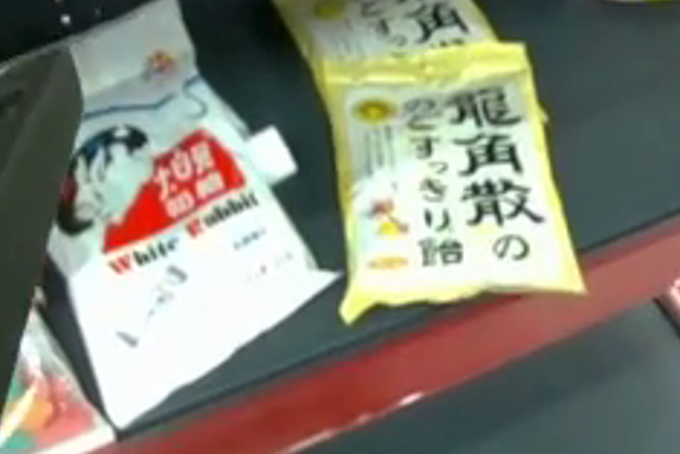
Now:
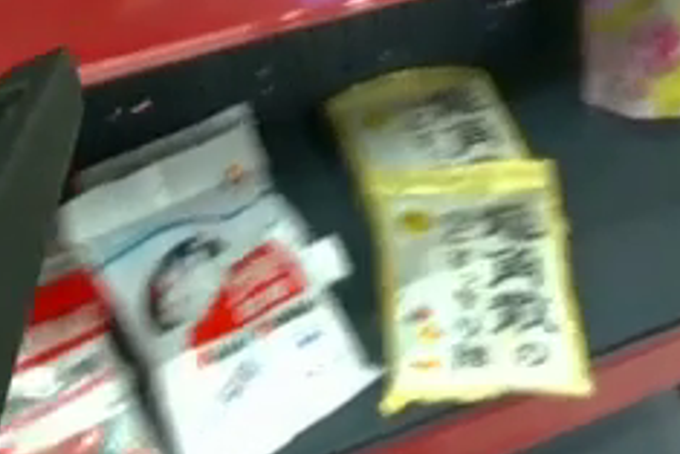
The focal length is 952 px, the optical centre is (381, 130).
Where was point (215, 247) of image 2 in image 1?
[136, 139]
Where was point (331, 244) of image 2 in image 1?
[272, 137]
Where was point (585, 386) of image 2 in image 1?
[576, 283]
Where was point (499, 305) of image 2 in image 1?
[473, 194]
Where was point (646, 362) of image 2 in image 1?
[639, 259]
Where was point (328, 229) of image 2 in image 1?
[268, 124]
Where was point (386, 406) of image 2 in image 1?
[346, 309]
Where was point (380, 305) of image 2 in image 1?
[335, 200]
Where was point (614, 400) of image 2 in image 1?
[608, 304]
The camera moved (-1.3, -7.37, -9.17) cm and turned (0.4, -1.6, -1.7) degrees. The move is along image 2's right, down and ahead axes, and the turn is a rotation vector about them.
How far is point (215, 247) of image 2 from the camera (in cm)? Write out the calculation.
Match in image 1: (136, 139)
Lens distortion: small
Corrected for the turn = (136, 139) rotated by (-0.4, 1.6, 1.7) degrees = (164, 139)
Shift in y = 139 - 247 = -108 px
Pixels from centre = 139 - 130 = 9 px
Depth = (focal length · move down - pixels from centre · move ahead) / shift = (952 · (-7.37) - 9 · (-9.17)) / (-108) = (-7016.24 - (-82.53)) / (-108) = -6933.71 / (-108) = 64.2 cm
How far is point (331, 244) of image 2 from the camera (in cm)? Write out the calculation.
Match in image 1: (272, 137)
Lens distortion: small
Corrected for the turn = (272, 137) rotated by (-0.4, 1.6, 1.7) degrees = (299, 141)
Shift in y = 141 - 244 = -103 px
Pixels from centre = 141 - 130 = 11 px
Depth = (focal length · move down - pixels from centre · move ahead) / shift = (952 · (-7.37) - 11 · (-9.17)) / (-103) = (-7016.24 - (-100.87)) / (-103) = -6915.37 / (-103) = 67.1 cm
